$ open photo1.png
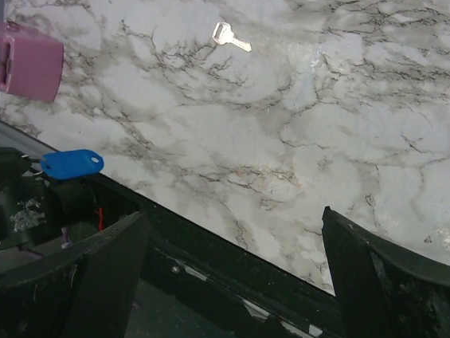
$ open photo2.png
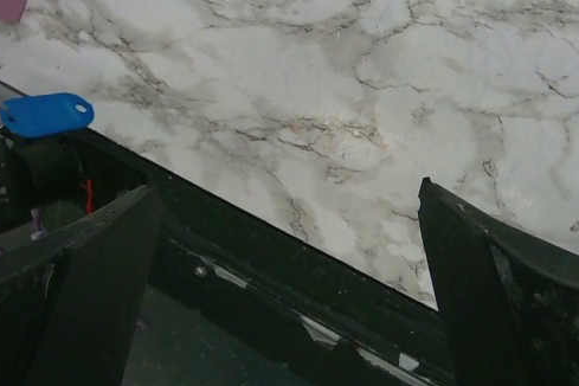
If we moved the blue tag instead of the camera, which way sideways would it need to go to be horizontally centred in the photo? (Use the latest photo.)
right

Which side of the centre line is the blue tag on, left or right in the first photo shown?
left

